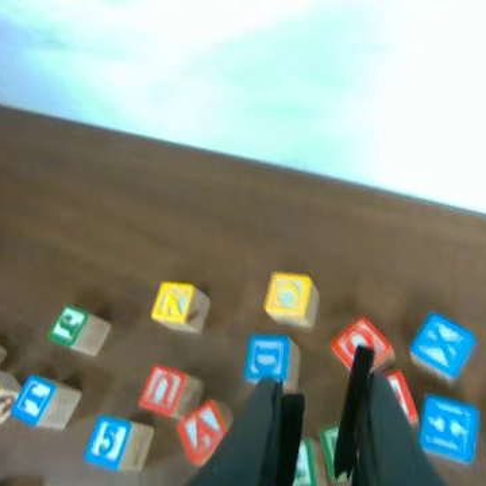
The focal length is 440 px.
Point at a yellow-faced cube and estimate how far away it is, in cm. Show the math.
Position in the image: (293, 296)
Endpoints: (267, 294), (318, 303)
Span in the image = √((318 - 267)² + (303 - 294)²) = 52 px
Physical span ≈ 3.8 cm
Distance from the camera = focal length × physical span / span in the image = 440 × 3.8 / 52 = 32.2 cm
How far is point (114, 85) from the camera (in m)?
0.417
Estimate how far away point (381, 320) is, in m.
0.324
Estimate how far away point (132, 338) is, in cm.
37.4
